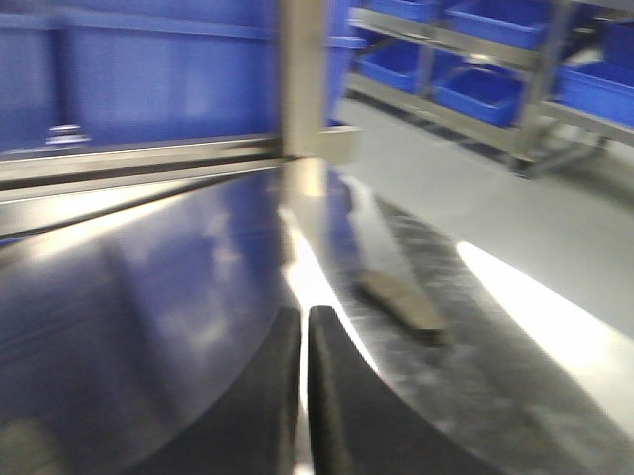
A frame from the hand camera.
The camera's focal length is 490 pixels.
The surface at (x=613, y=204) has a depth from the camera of 224.6 centimetres.
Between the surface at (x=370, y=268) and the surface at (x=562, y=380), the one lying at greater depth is the surface at (x=370, y=268).
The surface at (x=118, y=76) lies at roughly 62.0 centimetres from the camera.
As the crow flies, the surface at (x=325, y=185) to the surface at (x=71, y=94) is 35.8 centimetres.
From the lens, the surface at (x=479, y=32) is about 230.3 centimetres away.
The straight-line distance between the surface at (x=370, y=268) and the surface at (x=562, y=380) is 20.7 centimetres.
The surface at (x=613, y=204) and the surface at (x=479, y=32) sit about 98.9 centimetres from each other.
